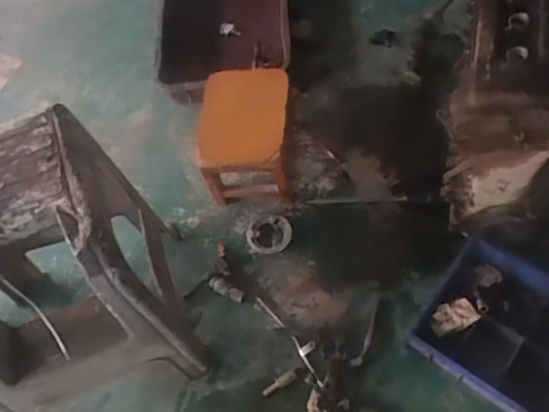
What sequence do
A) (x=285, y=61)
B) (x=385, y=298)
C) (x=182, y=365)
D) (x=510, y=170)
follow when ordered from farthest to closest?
(x=285, y=61), (x=385, y=298), (x=182, y=365), (x=510, y=170)

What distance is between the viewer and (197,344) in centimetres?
129.1

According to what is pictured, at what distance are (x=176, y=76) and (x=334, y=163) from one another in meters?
0.860

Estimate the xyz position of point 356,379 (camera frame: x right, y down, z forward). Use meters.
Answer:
(0.193, 0.408, 1.287)

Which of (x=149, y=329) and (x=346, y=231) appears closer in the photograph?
(x=149, y=329)

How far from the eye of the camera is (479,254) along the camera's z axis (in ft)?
4.632

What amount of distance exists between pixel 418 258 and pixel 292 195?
1.281ft

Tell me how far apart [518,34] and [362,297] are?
0.741 m

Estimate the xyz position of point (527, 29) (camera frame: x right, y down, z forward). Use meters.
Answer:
(0.465, -0.324, 1.018)

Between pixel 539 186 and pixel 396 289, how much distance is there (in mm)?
500

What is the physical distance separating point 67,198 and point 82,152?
0.237 m

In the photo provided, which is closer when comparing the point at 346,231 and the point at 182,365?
the point at 182,365

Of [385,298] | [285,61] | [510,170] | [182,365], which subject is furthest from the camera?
[285,61]

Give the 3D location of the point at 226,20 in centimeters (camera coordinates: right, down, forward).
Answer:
(-16.6, -64.5, 191.8)

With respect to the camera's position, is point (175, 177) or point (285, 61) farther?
point (285, 61)

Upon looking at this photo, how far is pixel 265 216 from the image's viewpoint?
154.4 centimetres

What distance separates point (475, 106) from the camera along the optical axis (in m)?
0.949

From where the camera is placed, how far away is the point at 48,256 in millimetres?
1448

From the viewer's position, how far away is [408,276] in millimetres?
1497

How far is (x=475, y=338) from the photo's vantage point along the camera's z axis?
55.22 inches

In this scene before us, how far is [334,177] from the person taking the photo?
1605mm

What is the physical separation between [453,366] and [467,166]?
1.475ft

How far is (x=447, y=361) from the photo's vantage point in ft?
4.056
